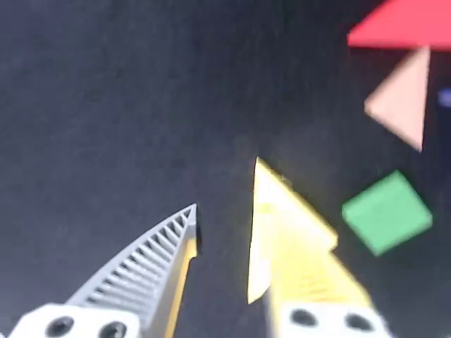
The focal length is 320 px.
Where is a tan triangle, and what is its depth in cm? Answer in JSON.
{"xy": [403, 101], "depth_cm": 15.3}
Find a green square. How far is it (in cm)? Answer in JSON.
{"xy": [385, 211], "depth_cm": 17.8}
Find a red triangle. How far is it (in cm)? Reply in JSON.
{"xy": [402, 24], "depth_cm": 13.8}
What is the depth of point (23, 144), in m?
0.16
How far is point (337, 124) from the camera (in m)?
0.16
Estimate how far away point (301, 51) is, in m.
0.14
